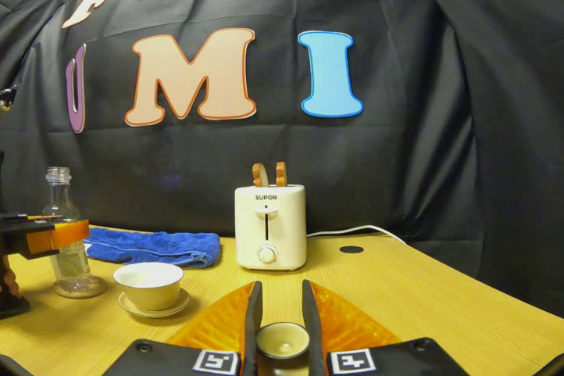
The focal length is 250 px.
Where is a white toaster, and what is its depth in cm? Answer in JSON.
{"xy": [269, 205], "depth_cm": 42.4}
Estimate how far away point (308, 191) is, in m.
0.66
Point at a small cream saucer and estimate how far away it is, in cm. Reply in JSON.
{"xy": [126, 303], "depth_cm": 23.2}
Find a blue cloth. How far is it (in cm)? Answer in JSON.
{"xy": [188, 250], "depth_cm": 45.3}
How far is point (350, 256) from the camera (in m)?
0.50
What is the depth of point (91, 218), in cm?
65.2
